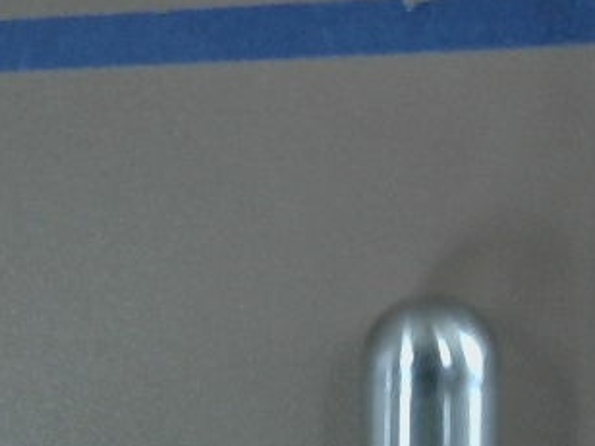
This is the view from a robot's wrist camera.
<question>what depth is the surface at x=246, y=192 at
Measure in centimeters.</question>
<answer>It's roughly 17.2 cm from the lens.</answer>
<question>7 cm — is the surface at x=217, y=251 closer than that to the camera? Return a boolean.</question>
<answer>False</answer>
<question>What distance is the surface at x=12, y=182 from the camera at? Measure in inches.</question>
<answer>It's roughly 7.2 in from the lens.</answer>
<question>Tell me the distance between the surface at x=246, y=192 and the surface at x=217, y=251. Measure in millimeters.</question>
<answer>About 14 mm apart.</answer>
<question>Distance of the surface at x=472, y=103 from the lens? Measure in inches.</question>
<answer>Around 6.2 in.</answer>
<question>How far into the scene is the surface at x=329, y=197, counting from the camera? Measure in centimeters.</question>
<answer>I'd say 16.8 cm.</answer>
